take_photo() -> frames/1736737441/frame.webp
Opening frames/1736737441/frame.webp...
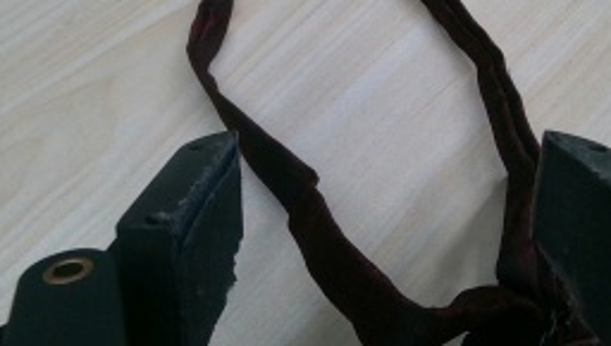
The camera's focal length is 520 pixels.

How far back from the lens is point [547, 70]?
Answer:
About 17.2 cm.
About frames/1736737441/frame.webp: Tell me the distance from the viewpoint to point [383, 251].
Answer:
About 15.4 cm.
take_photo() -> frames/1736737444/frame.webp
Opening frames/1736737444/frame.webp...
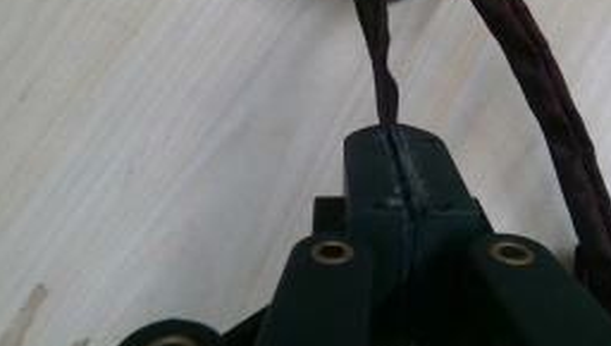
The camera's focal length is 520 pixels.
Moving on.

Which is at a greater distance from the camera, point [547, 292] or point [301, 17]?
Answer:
Point [301, 17].
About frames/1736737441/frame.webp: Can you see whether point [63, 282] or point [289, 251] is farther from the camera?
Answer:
Point [289, 251].
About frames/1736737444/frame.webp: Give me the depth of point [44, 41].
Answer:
About 22.7 cm.
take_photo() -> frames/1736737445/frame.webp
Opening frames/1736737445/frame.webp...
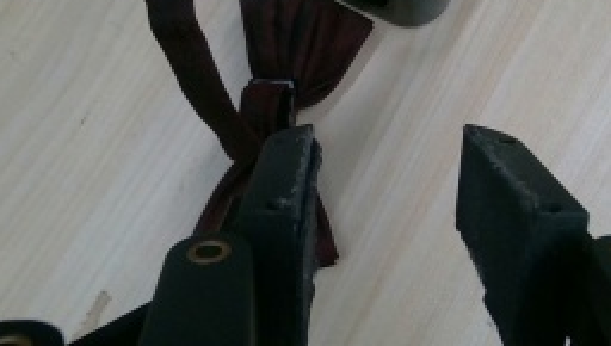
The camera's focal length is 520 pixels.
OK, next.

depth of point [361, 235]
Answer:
About 21.7 cm.
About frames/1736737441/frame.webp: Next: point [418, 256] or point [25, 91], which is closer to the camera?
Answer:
Point [418, 256].
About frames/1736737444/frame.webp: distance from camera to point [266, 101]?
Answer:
About 21.2 cm.
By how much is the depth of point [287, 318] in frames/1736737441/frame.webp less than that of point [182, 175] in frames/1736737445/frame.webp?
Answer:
8.4 cm.
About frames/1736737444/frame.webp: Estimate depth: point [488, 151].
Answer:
About 19.8 cm.
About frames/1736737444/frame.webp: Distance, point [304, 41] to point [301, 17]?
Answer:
About 1.1 cm.
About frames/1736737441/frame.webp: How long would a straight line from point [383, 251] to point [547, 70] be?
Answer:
About 8.7 cm.
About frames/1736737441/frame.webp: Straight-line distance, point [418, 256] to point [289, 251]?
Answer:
About 3.8 cm.
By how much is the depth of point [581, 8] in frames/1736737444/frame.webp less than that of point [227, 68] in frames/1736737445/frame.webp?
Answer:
3.5 cm.
